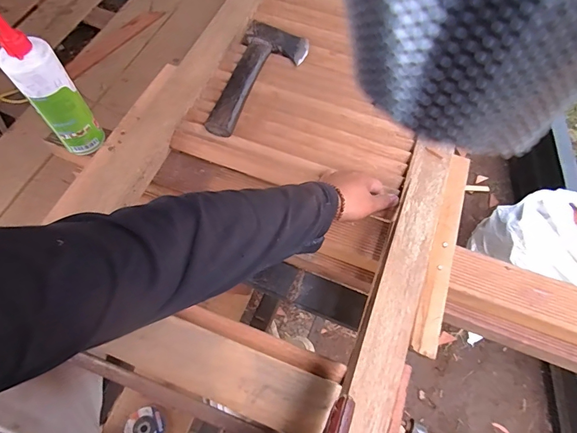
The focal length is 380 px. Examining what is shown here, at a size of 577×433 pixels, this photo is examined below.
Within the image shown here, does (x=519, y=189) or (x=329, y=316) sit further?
(x=519, y=189)

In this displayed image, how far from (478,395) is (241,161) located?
4.758 ft

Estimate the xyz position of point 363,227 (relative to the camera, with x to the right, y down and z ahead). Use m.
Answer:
(0.114, 0.016, 0.582)

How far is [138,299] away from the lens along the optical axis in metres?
0.27

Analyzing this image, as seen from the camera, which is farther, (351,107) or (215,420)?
(351,107)

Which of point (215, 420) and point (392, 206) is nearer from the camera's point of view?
point (215, 420)

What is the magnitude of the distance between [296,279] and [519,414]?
1395 mm

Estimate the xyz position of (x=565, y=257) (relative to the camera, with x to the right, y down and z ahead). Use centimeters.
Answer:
(91.6, 13.7, 126.0)

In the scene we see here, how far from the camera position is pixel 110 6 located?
1507 mm

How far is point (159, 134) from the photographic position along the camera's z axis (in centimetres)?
61.4

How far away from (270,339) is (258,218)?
0.624ft

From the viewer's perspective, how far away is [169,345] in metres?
0.47

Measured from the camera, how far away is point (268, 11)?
2.552 ft

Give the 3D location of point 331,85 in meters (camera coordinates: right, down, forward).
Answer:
(0.079, -0.239, 0.694)

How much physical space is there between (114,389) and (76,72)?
3.849 ft

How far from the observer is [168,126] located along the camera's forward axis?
626 millimetres

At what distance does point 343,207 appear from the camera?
48.4cm

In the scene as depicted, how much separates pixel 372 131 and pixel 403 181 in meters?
0.11

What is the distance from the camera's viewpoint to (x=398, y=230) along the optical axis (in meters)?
0.54

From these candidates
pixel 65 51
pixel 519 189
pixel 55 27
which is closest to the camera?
pixel 55 27

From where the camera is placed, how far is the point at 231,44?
0.71 m

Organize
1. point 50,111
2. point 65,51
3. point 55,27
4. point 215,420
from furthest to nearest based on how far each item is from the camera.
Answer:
point 65,51, point 55,27, point 50,111, point 215,420

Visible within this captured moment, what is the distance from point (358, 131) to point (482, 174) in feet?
5.37
